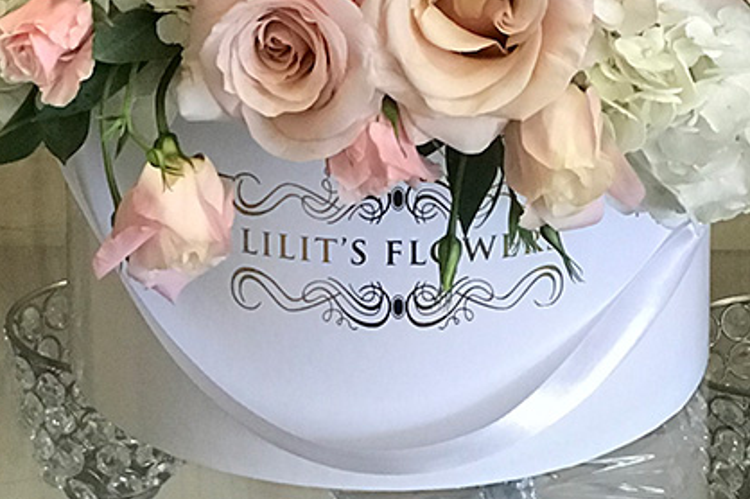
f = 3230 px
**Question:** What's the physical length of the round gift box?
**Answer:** Judging from the image, the round gift box is about 0.25 metres long.

